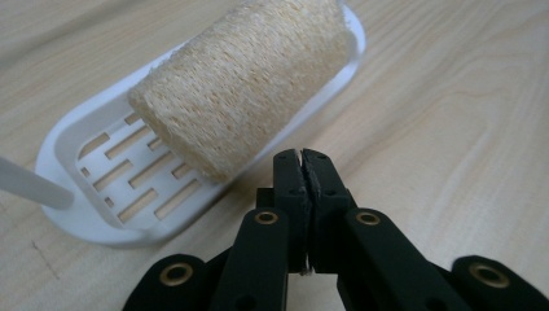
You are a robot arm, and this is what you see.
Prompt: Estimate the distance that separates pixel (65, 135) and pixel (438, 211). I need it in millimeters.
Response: Approximately 165 millimeters.

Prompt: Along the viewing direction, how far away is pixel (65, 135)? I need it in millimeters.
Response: 114 millimeters from the camera.

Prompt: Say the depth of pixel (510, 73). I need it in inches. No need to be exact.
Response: I'd say 7 inches.

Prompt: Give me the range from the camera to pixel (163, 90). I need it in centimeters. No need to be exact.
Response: Pixel (163, 90) sits about 8 centimeters away.

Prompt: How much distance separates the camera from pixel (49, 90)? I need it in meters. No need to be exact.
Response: Roughly 0.14 meters.

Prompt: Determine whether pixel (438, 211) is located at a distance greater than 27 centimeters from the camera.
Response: Nope

